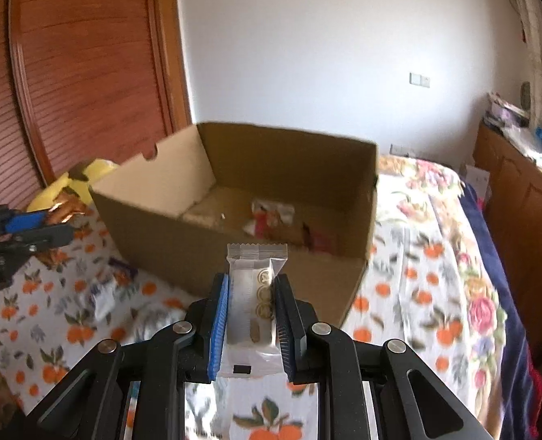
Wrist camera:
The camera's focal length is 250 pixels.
depth from camera for the orange-print cloth seen at (398, 292)
(in cm) Tell me briefly. Answer: Its depth is about 26.8 cm.
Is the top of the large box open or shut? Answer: It is open.
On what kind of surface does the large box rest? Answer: It rests on a surface covered with a pale cloth printed with orange fruit and leaves.
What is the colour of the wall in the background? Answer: The wall in the background is white.
Checking: how far is the spot seen at (254, 295) from my camera right now in cm? Tell me briefly. Answer: Somewhere near 11.1 cm.
